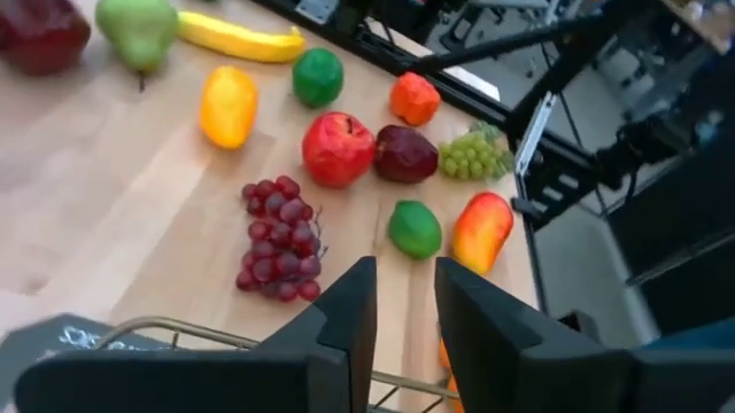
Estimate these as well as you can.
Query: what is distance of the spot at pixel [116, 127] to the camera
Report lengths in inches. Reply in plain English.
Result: Estimated at 13.9 in.
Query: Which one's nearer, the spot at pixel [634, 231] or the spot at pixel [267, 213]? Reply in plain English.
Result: The spot at pixel [267, 213], I think.
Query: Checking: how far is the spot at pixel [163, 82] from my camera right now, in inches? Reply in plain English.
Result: Looks like 16.2 in.
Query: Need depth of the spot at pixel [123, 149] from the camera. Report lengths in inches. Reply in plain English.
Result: It's 13.5 in away.
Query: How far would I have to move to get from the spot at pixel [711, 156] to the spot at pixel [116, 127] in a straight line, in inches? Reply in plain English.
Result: It's about 102.5 in.
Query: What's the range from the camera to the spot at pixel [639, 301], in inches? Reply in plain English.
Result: 82.2 in.
